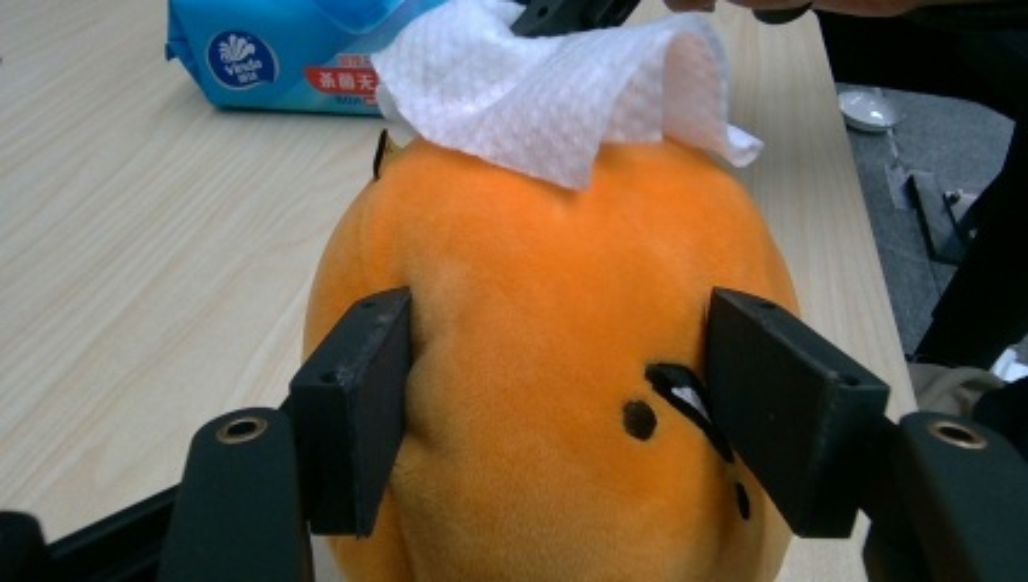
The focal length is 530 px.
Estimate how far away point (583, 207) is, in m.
0.11
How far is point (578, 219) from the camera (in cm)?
10.5
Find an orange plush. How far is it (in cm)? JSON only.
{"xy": [561, 481], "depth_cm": 8.0}
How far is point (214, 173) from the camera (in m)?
0.26
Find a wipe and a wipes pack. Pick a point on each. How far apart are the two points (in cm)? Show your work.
Wipe: pixel (515, 100), depth ≈ 11.5 cm
Wipes pack: pixel (272, 54), depth ≈ 25.6 cm
Difference across the image ≈ 14.0 cm
Depth difference = 25.6 - 11.5 = 14.1 cm
Distance = √(difference across the image² + depth difference²) = √(14.0² + 14.1²) = 19.9 cm
